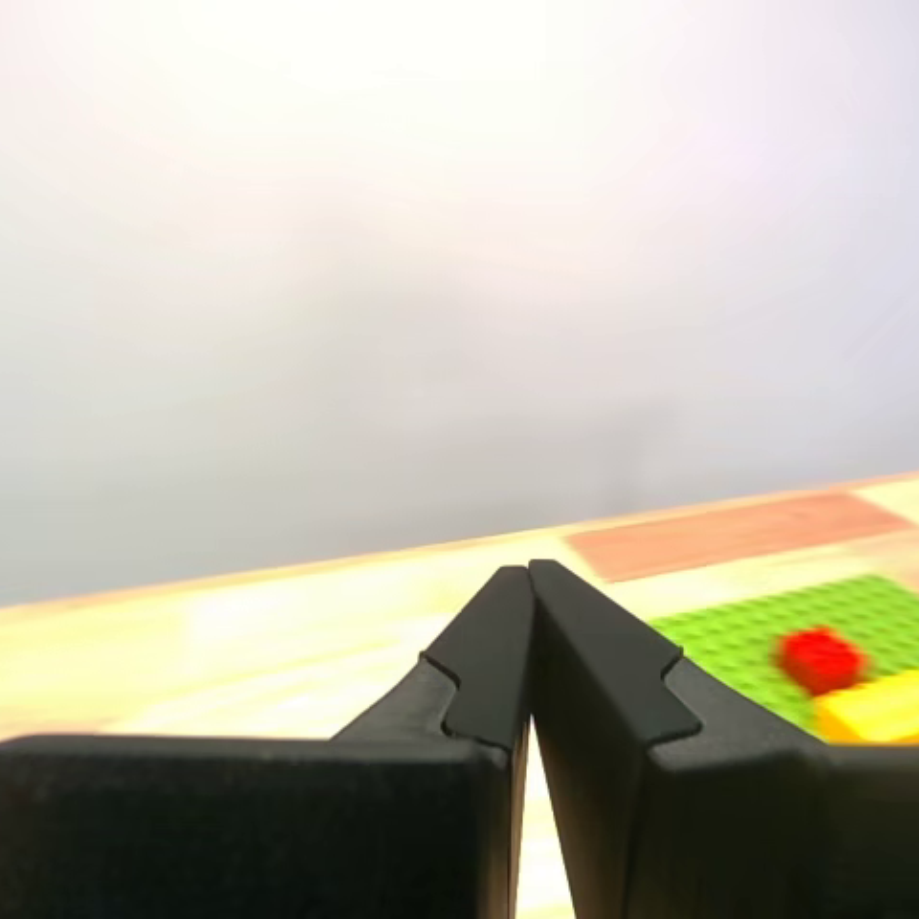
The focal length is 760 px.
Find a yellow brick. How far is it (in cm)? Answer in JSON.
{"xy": [895, 705], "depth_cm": 35.6}
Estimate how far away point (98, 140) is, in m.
0.85
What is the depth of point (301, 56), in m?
0.89
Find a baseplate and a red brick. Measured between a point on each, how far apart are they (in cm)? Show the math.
Baseplate: pixel (910, 625), depth ≈ 45.3 cm
Red brick: pixel (822, 659), depth ≈ 38.8 cm
Gap across the image ≈ 8.6 cm
Depth gap = 45.3 − 38.8 = 6.5 cm
Total distance = √(gap across the image² + depth gap²) = √(8.6² + 6.5²) = 10.8 cm
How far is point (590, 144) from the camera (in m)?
1.04
